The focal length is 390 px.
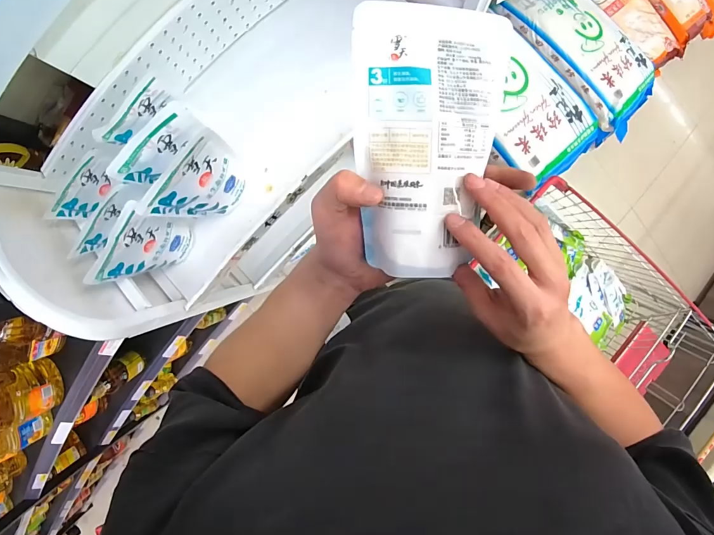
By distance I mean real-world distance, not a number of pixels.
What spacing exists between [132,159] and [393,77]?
318 mm

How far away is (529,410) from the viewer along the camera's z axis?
0.249m

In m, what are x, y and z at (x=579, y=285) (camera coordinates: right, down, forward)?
(0.619, 0.040, 0.960)

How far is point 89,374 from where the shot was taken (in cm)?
64.0

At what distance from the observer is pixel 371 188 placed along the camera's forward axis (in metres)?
0.269

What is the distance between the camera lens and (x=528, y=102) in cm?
92.9

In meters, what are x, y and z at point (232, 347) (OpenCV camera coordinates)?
(-0.120, 0.074, 0.354)

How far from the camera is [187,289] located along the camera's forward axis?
0.559m

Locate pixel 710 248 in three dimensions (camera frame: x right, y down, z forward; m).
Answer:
(1.937, -0.171, 1.491)

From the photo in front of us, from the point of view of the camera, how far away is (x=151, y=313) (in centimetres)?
46.1

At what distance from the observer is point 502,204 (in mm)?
254

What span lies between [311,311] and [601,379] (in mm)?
288

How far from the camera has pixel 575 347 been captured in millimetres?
319

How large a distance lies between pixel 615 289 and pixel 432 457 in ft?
3.486

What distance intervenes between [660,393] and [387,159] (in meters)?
1.061

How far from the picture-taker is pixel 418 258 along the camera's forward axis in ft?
0.917

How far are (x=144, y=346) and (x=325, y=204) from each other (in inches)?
38.07

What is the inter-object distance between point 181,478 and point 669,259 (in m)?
2.117
